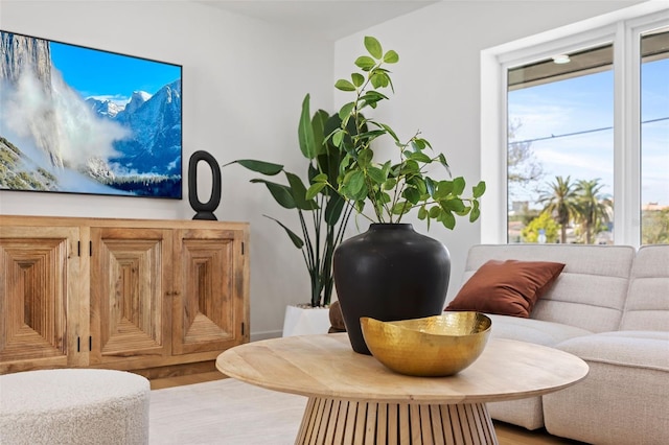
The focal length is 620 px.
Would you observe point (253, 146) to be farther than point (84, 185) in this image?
Yes

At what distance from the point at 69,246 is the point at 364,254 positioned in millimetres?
2042

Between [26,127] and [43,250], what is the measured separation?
0.78m

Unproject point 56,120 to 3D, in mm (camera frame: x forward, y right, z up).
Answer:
(3422, -1532, 562)

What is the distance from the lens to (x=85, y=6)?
3.60 meters

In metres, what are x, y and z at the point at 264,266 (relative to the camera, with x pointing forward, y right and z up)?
(4.36, -0.49, -0.31)

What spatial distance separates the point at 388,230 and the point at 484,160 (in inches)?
95.2

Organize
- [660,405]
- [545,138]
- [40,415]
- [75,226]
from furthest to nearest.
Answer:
[545,138] > [75,226] > [660,405] > [40,415]

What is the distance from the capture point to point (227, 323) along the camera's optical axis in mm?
3584

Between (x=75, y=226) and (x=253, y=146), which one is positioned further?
(x=253, y=146)

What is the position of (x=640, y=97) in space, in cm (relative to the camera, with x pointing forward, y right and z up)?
(324, 160, 65)

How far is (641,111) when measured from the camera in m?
3.23

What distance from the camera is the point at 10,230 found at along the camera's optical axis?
284 cm

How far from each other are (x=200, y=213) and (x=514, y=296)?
73.0 inches

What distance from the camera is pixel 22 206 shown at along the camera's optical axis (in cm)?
331

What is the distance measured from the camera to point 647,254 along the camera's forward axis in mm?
2715

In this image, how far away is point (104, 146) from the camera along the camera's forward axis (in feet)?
11.8

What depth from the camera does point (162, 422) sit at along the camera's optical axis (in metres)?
2.55

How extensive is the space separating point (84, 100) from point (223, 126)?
3.06 ft

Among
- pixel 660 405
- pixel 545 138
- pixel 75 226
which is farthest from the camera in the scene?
pixel 545 138

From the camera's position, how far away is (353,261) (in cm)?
150

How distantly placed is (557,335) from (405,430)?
145 cm
